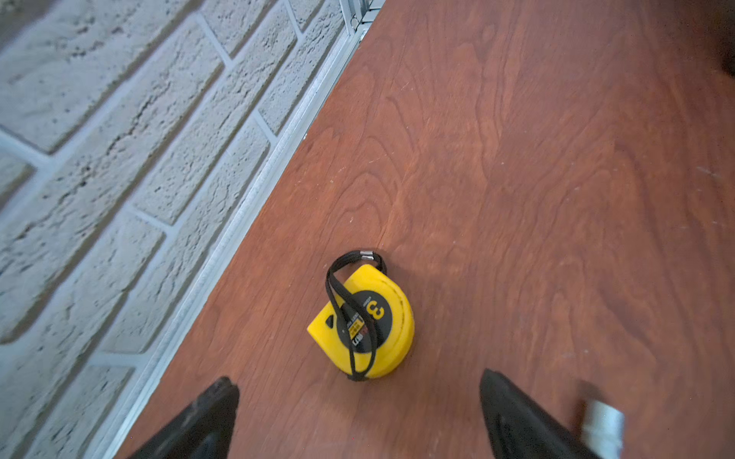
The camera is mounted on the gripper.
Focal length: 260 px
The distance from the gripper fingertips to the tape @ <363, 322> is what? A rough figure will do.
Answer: Approximately 5 cm
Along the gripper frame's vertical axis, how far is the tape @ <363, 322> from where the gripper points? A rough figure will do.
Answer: 2 cm down
